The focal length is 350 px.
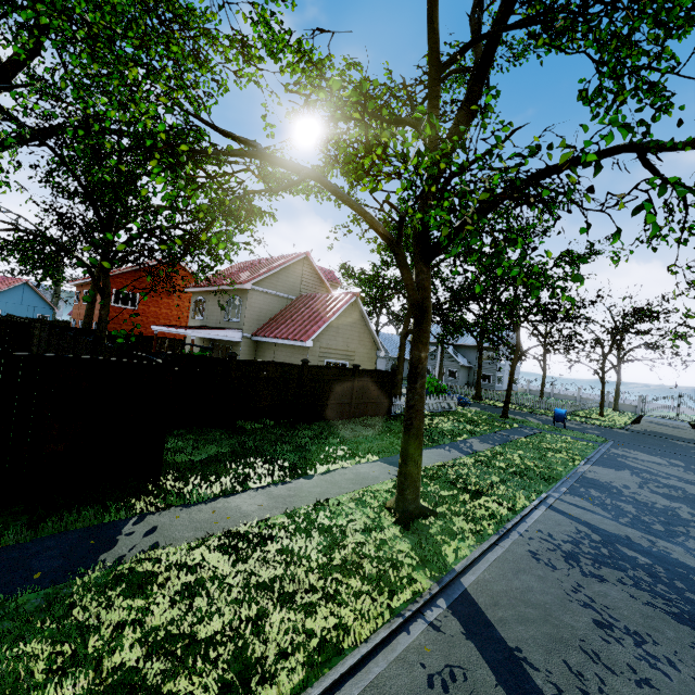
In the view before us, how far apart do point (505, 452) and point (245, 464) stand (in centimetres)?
1043

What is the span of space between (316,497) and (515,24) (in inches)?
350

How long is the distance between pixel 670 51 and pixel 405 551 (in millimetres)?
8092

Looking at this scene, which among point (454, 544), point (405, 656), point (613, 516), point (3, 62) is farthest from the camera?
point (3, 62)

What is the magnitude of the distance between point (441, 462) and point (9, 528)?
9907mm

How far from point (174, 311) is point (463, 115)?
3293 cm

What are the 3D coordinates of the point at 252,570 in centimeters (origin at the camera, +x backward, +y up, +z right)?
(-477, -306, -130)

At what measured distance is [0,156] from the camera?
424 inches

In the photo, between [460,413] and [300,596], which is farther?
[460,413]

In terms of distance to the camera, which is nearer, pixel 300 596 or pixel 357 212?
pixel 300 596

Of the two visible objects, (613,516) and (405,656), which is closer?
(405,656)

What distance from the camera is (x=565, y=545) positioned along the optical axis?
691 centimetres

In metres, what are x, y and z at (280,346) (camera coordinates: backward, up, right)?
(-20.44, 0.03, -3.93)

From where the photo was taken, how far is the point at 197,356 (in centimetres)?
1039

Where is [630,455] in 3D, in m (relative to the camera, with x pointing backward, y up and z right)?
(-16.98, -5.28, 13.83)

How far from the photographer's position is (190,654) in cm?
351

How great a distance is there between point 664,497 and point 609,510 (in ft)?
11.4

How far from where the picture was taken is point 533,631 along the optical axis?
14.7 ft

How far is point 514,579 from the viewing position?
5.58 metres

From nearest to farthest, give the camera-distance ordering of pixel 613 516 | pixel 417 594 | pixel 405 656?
pixel 405 656 → pixel 417 594 → pixel 613 516

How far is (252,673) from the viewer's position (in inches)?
132

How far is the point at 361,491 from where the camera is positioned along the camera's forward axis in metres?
8.02

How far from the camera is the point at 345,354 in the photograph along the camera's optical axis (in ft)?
68.7
